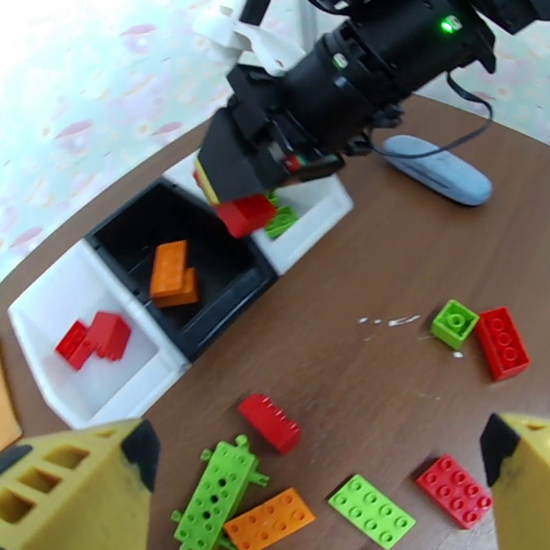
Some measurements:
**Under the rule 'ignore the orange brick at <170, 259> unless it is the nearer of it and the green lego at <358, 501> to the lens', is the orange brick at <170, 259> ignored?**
yes

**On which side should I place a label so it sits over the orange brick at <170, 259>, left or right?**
left

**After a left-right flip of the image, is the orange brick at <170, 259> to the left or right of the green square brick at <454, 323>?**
right

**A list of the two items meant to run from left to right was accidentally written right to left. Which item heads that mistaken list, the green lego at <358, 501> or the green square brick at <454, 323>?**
the green square brick

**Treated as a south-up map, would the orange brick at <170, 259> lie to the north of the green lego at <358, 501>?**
no

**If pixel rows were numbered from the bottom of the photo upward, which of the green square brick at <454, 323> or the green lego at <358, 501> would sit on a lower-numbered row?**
the green lego

